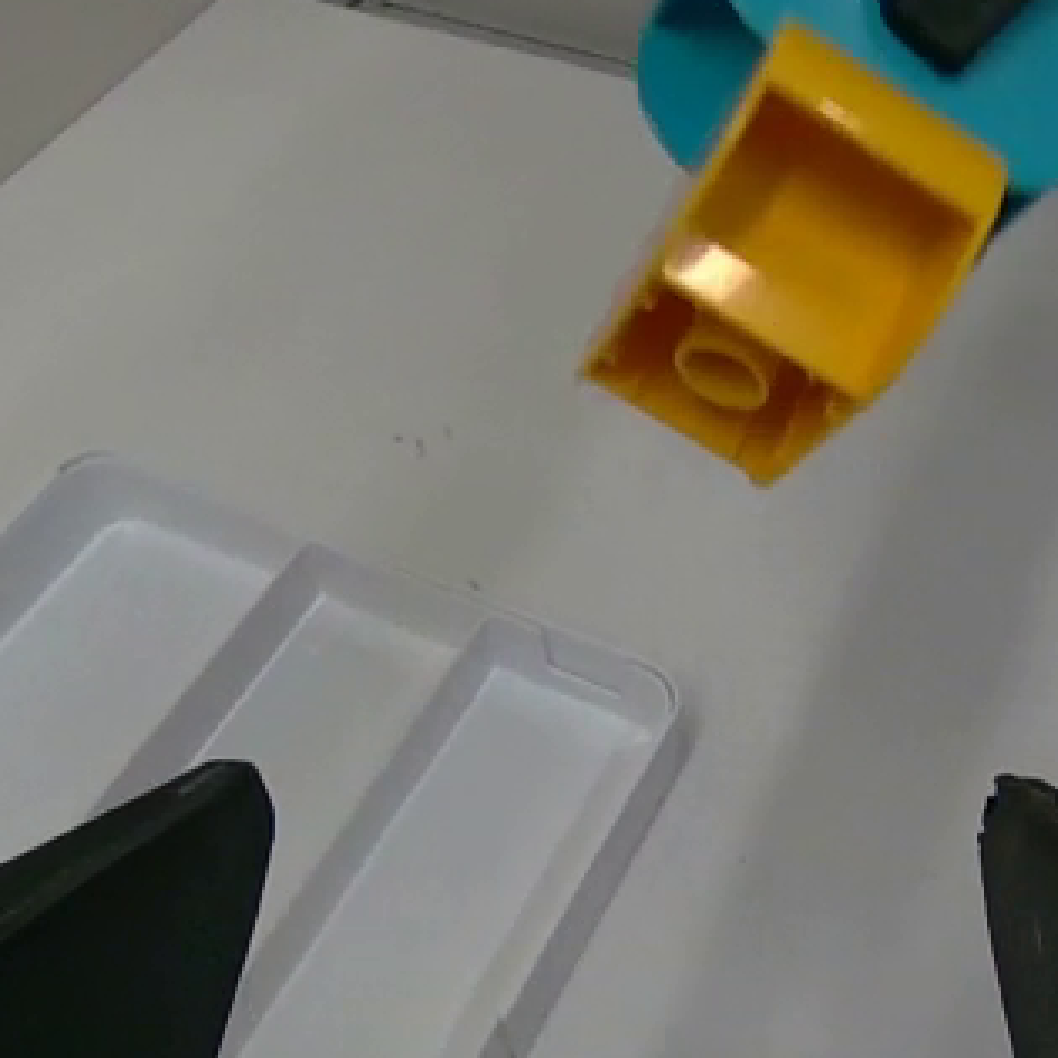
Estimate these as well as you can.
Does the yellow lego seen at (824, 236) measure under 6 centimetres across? Yes.
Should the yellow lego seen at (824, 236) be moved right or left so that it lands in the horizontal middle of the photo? Left.
